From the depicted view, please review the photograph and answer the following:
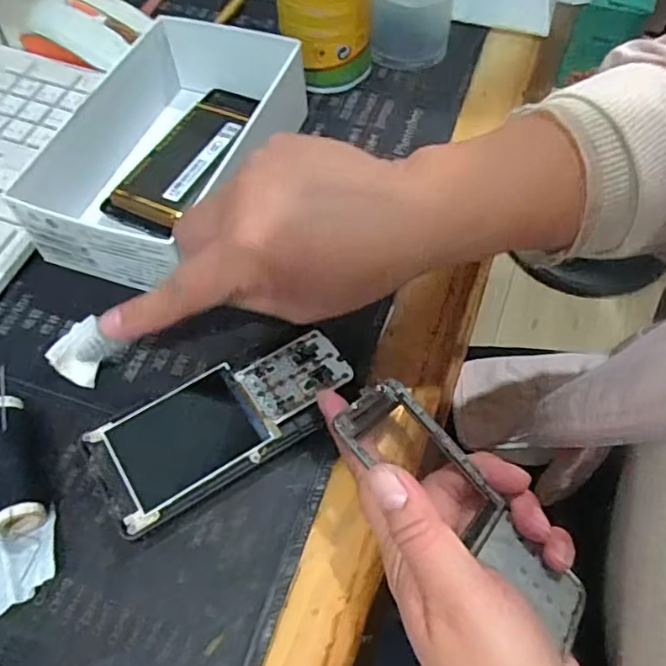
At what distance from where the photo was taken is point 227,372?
11.65 inches

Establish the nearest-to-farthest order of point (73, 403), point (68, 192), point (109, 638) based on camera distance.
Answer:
point (109, 638) → point (73, 403) → point (68, 192)

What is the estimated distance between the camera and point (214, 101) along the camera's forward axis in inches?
16.27

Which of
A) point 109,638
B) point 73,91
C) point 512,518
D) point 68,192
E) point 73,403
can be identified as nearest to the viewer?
point 109,638

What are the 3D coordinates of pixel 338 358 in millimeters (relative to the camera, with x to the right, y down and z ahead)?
(3, 13, 302)

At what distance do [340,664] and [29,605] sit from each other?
0.136 m

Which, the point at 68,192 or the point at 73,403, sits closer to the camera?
the point at 73,403

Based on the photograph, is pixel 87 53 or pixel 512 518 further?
pixel 87 53

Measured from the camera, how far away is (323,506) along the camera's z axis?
0.912ft

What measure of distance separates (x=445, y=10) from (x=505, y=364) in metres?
0.289

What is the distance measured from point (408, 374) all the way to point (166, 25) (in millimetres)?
276

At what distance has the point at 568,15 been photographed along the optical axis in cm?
47.0

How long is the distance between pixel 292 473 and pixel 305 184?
0.437 feet

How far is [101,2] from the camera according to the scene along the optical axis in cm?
43.0

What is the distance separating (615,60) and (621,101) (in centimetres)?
5.0

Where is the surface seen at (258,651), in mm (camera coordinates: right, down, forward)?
(-31, 132, 243)

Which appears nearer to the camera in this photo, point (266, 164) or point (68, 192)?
point (266, 164)

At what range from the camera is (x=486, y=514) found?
27.4cm

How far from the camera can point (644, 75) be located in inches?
11.86

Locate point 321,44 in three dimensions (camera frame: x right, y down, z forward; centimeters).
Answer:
(-0.8, -19.1, 39.9)

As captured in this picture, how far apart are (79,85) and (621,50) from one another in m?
0.338

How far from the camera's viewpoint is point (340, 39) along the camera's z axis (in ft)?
1.308

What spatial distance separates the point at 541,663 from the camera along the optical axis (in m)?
0.196
